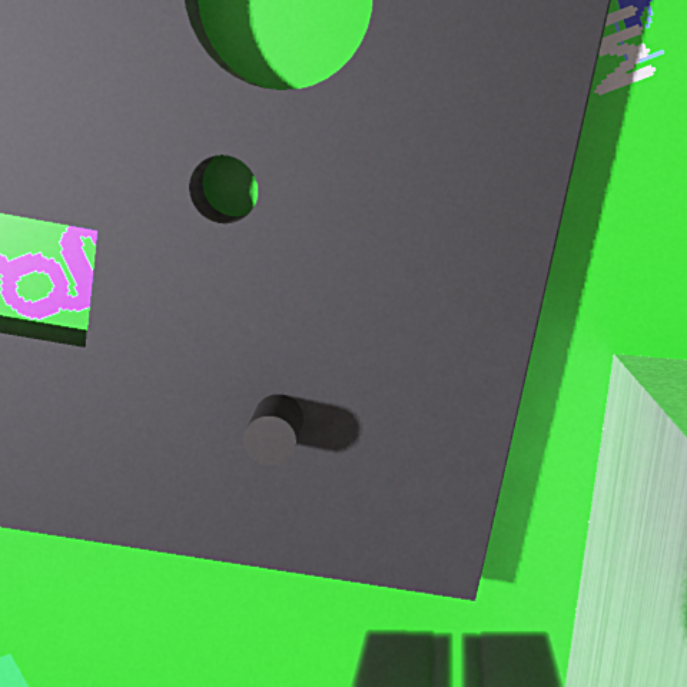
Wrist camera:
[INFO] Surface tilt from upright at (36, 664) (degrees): 90°
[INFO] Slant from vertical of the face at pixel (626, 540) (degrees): 0°
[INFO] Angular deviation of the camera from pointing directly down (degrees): 15°
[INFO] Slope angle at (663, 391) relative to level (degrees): 90°
